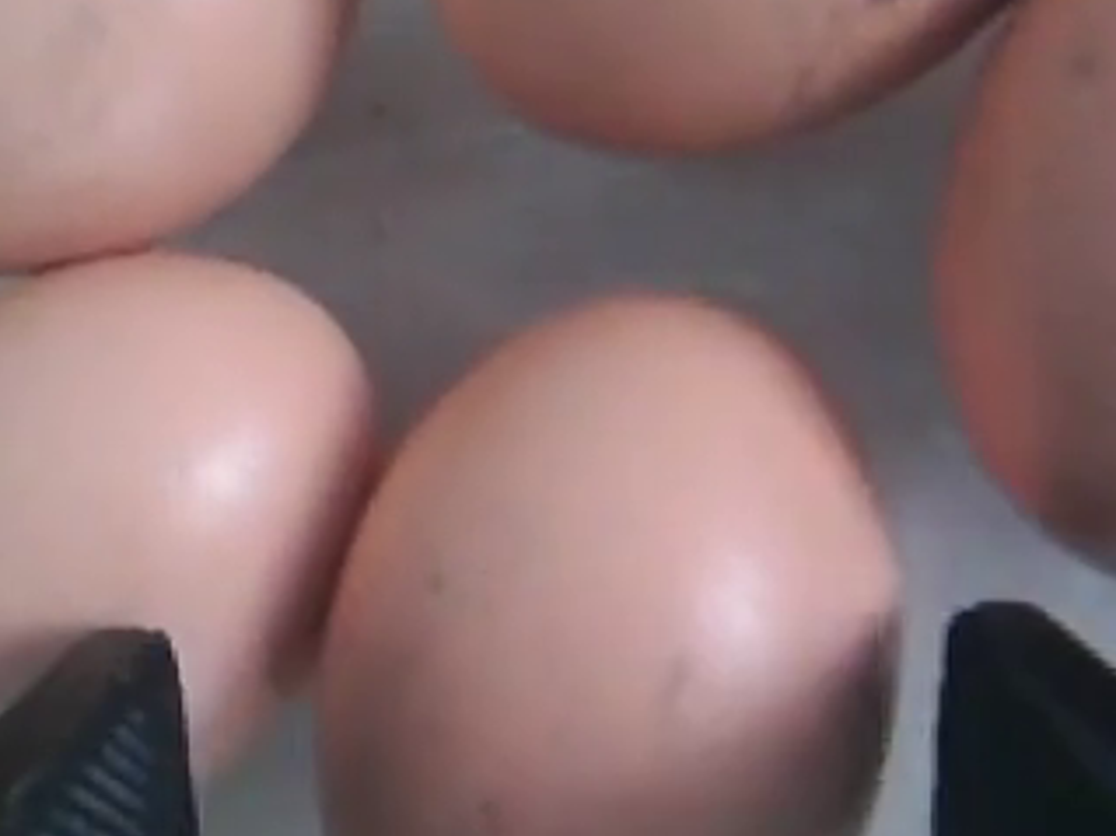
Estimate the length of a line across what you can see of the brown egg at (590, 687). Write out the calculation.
Physical size ≈ 4.0 cm
Edge pixels: (320, 678), (889, 699)
Size in the image = √((889 - 320)² + (699 - 678)²) = 569 px
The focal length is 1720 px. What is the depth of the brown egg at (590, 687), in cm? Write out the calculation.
Depth = focal length × physical size / size in the image = 1720 × 4.0 / 569 = 12.1 cm
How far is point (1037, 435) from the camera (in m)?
0.115
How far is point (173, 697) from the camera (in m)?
0.114
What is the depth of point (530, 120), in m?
0.134
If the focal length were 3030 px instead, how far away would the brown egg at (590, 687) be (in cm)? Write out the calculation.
Depth = focal length × physical size / size in the image = 3030 × 4.0 / 569 = 21.3 cm
